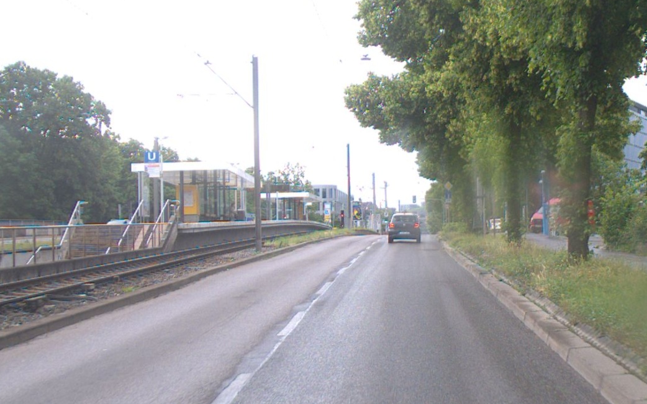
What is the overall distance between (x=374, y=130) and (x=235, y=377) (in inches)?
1648

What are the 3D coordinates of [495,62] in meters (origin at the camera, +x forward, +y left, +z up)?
(27.55, -4.77, 3.70)

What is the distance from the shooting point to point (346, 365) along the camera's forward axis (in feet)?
34.2

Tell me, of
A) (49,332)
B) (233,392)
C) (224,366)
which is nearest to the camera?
(233,392)

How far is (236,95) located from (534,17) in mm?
22534

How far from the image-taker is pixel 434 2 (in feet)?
96.5

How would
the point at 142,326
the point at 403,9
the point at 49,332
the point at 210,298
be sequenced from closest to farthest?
the point at 49,332
the point at 142,326
the point at 210,298
the point at 403,9

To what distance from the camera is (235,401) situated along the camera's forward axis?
846 centimetres

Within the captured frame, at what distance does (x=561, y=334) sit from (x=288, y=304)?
269 inches

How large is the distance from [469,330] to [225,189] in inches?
2230

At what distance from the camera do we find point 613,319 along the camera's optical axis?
34.8ft

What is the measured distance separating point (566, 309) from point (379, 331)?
246 cm

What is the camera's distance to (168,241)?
129 feet

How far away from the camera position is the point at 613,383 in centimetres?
825

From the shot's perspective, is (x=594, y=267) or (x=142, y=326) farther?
(x=594, y=267)

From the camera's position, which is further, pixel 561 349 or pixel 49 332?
pixel 49 332

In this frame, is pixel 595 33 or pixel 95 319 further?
pixel 595 33

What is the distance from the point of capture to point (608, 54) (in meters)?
18.6

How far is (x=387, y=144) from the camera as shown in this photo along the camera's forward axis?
55386 mm

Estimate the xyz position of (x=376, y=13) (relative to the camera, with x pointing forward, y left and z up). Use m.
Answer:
(30.56, -1.63, 5.49)

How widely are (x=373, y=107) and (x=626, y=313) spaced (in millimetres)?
40077

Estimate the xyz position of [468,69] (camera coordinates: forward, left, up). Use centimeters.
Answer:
(3014, -440, 382)

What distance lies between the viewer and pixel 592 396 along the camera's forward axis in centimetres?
835
